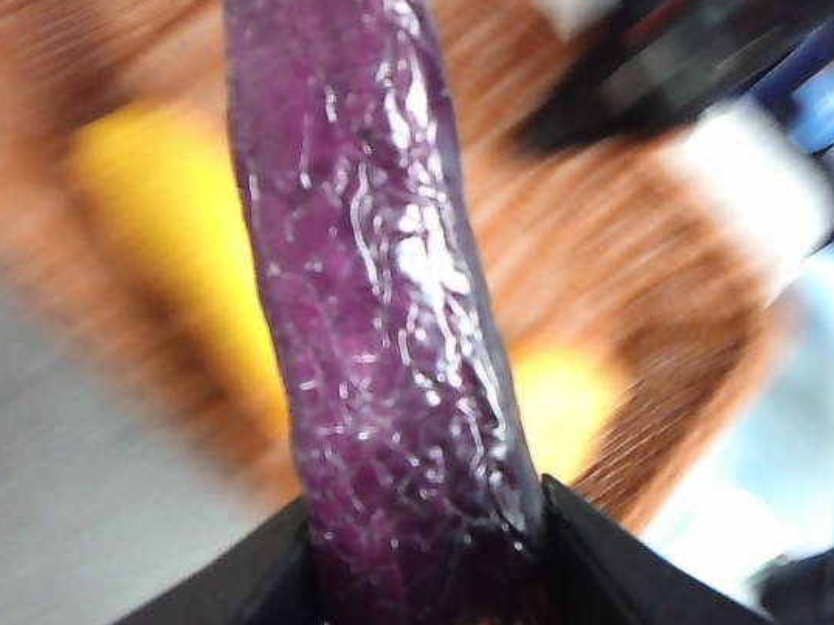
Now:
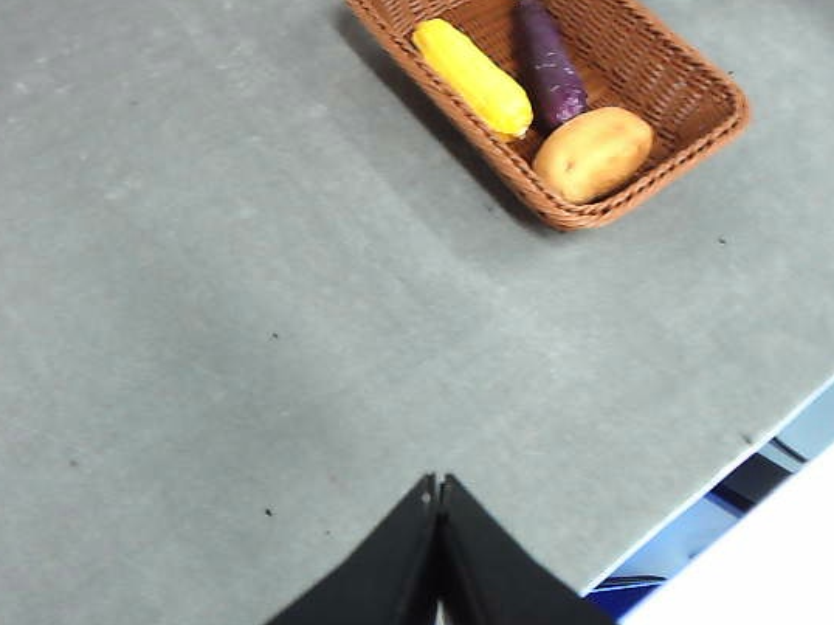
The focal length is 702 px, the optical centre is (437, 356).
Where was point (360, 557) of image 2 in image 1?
on the gripper
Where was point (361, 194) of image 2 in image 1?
out of view
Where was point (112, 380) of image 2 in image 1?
out of view
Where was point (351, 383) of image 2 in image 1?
out of view
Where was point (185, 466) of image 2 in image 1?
out of view
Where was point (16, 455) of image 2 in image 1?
out of view
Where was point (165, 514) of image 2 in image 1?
out of view
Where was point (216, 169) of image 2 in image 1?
out of view
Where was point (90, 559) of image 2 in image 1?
out of view
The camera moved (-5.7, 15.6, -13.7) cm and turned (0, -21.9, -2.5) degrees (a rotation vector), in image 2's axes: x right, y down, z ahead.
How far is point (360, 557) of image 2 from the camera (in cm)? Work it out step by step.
In image 1: it moves with the camera, so can't triangulate
Estimated depth ≈ 9.7 cm
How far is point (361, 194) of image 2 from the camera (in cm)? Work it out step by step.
In image 1: out of view, so can't triangulate
Estimated depth ≈ 52.9 cm
